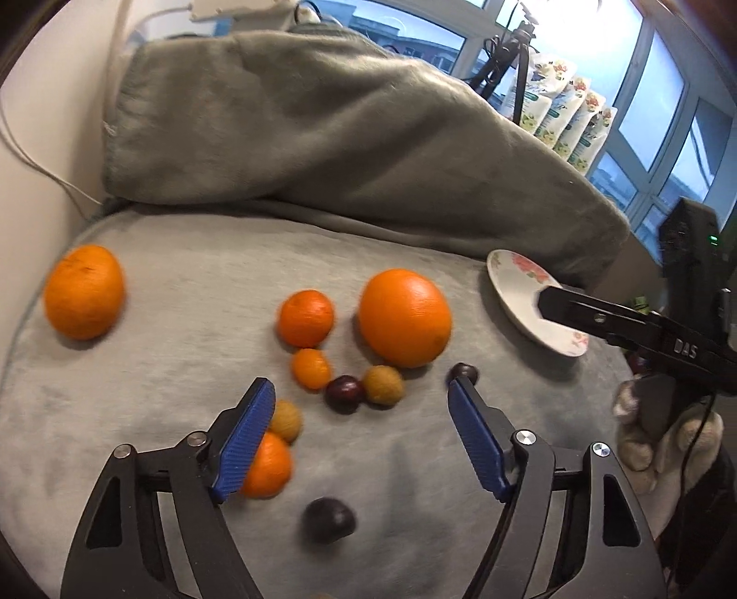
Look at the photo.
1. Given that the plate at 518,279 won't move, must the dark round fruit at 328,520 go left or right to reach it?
right
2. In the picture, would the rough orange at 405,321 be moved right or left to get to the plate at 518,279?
right
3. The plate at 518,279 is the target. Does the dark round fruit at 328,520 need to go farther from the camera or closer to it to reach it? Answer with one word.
farther
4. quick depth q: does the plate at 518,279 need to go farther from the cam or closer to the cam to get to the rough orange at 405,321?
closer
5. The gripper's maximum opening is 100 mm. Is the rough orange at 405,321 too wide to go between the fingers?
No.
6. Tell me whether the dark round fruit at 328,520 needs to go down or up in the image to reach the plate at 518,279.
up
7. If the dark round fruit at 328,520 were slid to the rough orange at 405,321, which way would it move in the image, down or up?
up
